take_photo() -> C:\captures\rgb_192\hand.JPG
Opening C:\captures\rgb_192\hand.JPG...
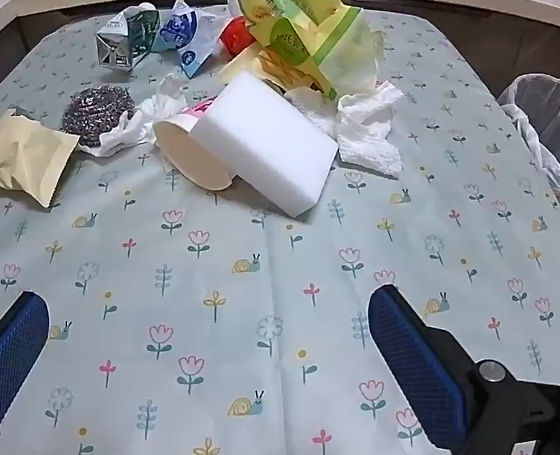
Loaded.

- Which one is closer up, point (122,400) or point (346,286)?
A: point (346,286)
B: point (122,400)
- B
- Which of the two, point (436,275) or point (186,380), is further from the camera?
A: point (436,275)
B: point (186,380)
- A
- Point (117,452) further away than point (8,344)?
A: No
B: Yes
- B
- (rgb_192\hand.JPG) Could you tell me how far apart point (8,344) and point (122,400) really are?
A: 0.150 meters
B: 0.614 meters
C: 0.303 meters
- A
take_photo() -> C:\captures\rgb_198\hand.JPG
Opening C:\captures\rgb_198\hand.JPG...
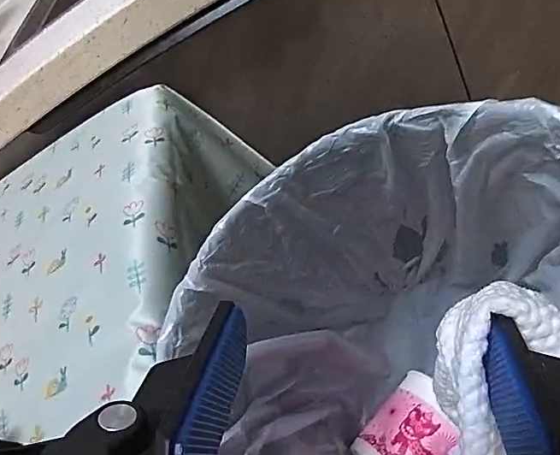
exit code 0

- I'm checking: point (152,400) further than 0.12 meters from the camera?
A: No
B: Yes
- A
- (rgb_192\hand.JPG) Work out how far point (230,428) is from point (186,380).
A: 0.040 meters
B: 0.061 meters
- A
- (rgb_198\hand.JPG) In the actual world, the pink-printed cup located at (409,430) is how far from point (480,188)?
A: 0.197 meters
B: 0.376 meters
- A
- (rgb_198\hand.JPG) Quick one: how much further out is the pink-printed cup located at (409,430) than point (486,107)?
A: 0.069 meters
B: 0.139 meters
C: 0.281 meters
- B
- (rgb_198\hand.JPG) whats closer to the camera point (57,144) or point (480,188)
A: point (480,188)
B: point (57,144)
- A
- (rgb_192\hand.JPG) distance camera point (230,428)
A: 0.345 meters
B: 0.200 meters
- B
